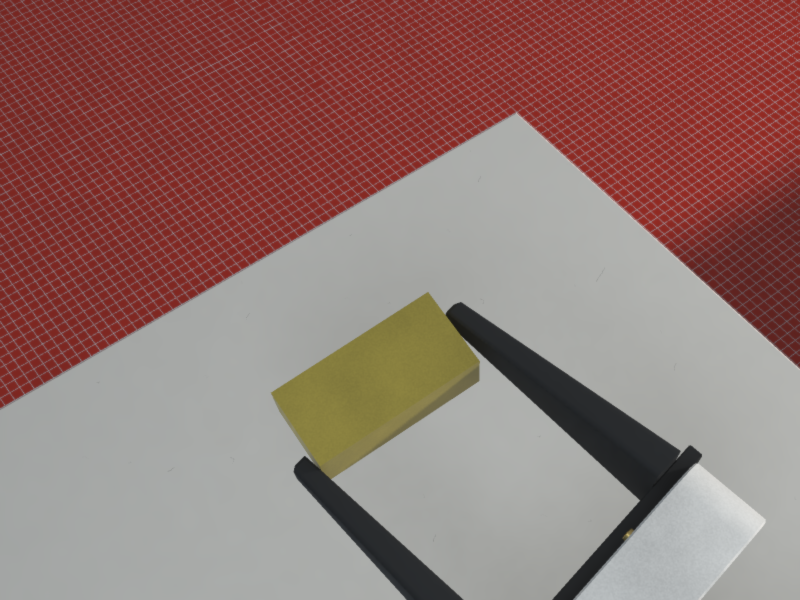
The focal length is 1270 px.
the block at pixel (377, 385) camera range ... 46.7cm
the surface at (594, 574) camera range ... 44.2cm
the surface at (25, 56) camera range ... 200.4cm
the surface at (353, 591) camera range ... 58.6cm
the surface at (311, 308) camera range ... 67.7cm
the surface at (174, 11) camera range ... 206.9cm
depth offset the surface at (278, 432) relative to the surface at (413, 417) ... 15.6cm
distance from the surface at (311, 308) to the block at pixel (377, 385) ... 21.5cm
